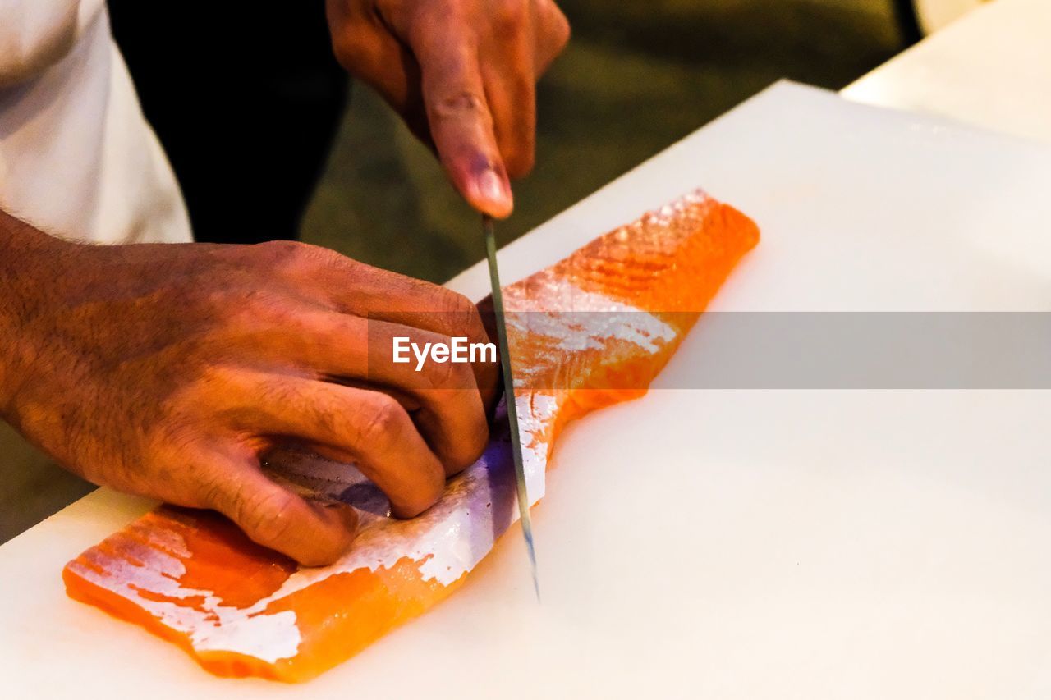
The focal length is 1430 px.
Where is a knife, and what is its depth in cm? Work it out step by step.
Location: (510, 397)
Edge pixels: (484, 214), (539, 599)
Apparent size = √((539 - 484)² + (599 - 214)²) = 389 px
Physical size ≈ 14.4 cm
Distance = focal length · physical size / apparent size = 1430 · 14.4 / 389 = 52.9 cm
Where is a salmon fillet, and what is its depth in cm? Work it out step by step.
Location: (436, 549)
Edge pixels: (179, 643), (757, 233)
Apparent size = √((757 - 179)² + (643 - 233)²) = 709 px
Physical size ≈ 27.1 cm
Distance = focal length · physical size / apparent size = 1430 · 27.1 / 709 = 54.7 cm
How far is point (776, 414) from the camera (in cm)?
60.9
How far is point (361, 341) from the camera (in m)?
0.525
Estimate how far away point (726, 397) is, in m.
0.619
